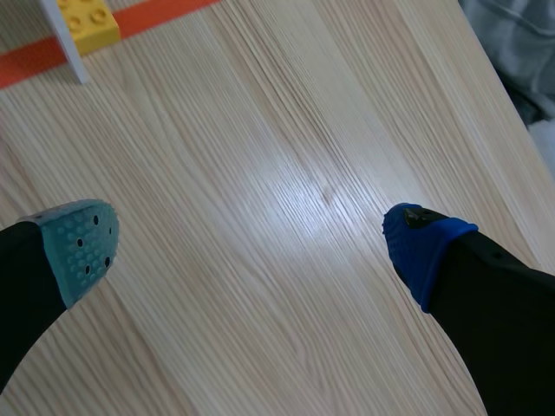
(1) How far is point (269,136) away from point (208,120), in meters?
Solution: 0.048
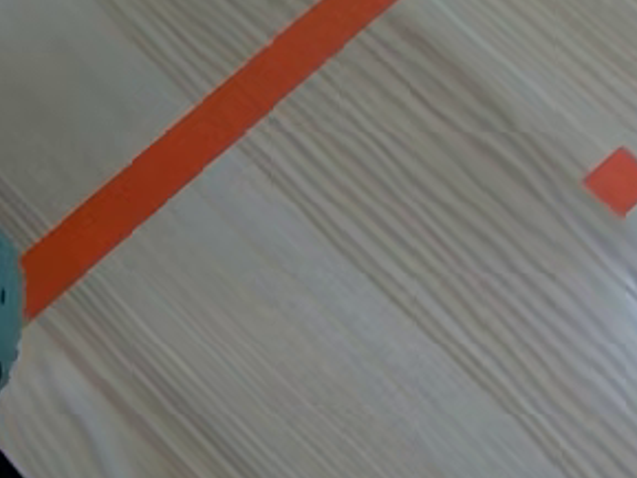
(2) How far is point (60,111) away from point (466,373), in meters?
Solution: 0.175
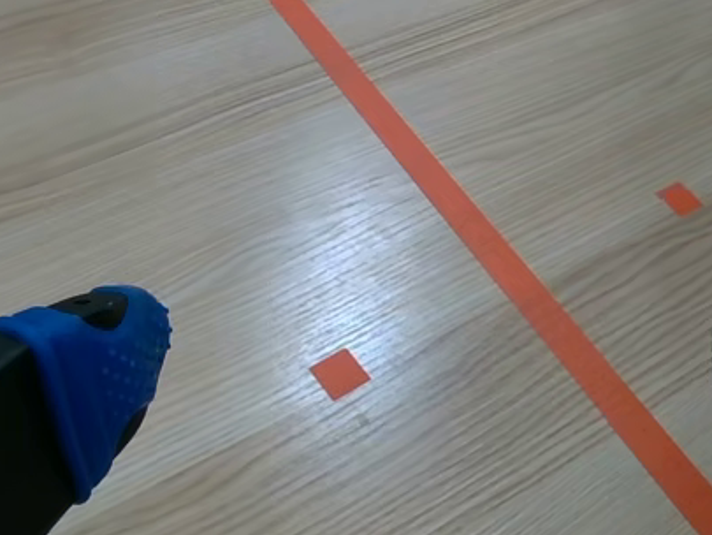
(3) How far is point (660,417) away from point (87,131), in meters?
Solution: 0.314
